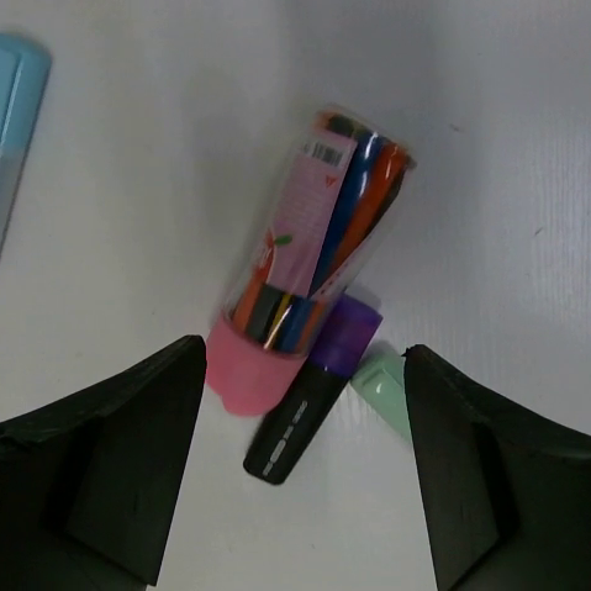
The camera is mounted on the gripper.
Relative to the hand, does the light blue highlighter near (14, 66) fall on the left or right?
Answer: left
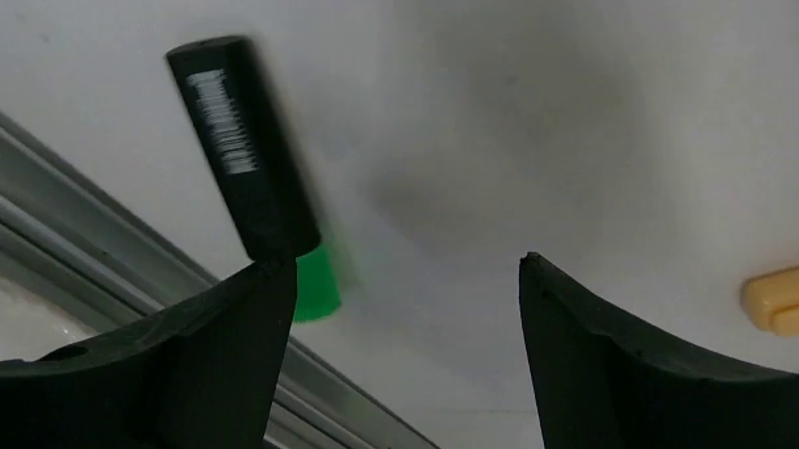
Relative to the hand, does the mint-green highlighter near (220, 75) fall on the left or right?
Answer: left
